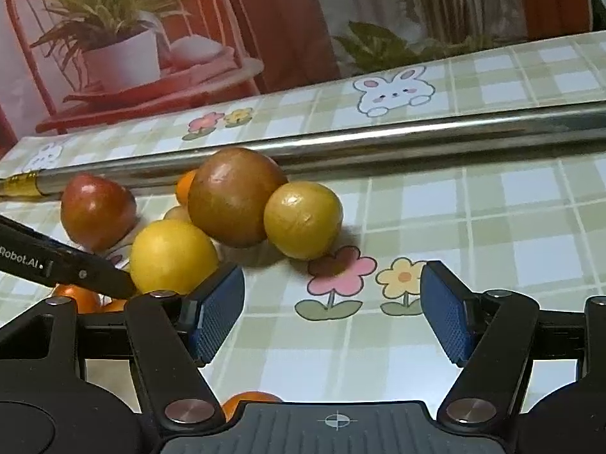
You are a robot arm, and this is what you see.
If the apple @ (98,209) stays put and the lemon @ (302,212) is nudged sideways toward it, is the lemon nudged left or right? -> Left
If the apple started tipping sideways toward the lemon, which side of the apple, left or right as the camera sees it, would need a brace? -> Right
